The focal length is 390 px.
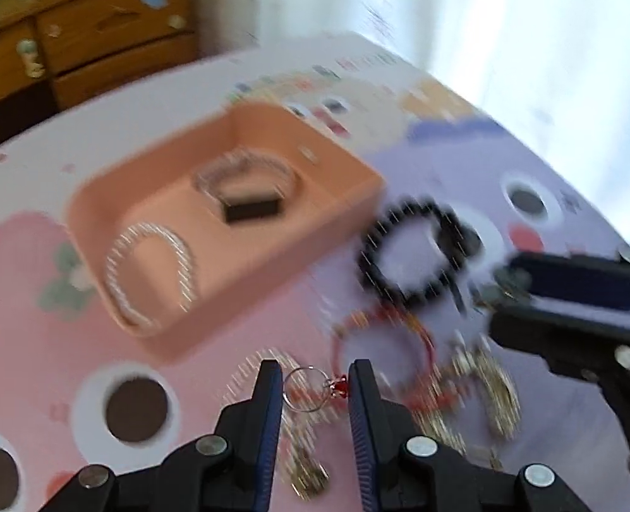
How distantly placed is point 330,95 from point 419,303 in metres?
0.25

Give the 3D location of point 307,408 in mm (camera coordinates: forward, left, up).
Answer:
(199, 4, -82)

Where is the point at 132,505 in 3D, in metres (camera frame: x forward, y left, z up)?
(0.060, 0.037, -0.050)

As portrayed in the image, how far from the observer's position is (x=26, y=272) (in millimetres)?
232

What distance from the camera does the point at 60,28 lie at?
0.56 metres

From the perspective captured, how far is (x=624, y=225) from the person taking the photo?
30.8 centimetres

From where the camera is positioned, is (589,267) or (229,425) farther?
(589,267)

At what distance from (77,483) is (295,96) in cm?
38.5

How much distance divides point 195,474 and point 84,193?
223 millimetres

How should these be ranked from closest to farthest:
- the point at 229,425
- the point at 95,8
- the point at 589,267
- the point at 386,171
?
the point at 229,425 → the point at 589,267 → the point at 386,171 → the point at 95,8

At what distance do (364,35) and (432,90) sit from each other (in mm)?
165

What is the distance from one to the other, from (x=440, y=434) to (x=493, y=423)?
1.48 inches

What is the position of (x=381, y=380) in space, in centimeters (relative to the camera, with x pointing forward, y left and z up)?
(21.2, -3.8, -7.1)

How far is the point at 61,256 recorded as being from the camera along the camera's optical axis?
243 mm

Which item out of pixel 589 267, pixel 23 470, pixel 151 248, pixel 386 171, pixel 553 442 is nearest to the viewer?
pixel 589 267

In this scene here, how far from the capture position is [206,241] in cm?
25.8

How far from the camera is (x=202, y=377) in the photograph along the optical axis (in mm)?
205

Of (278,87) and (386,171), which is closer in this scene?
(386,171)

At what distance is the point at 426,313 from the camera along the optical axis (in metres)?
0.24

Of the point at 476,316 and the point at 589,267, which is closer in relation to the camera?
the point at 589,267

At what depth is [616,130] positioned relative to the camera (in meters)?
0.27

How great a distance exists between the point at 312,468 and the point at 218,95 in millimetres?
352

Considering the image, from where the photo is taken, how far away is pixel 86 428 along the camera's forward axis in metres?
0.18
